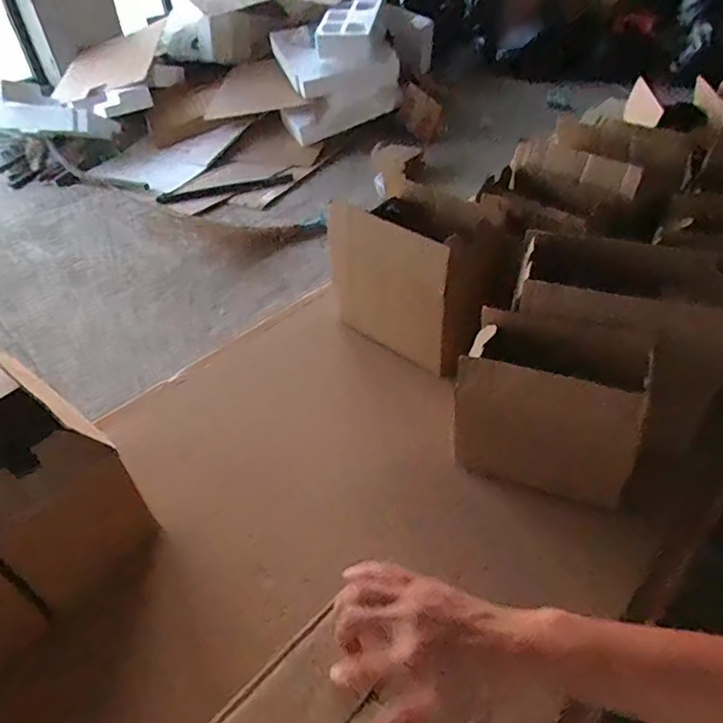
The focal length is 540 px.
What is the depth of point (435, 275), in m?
0.708
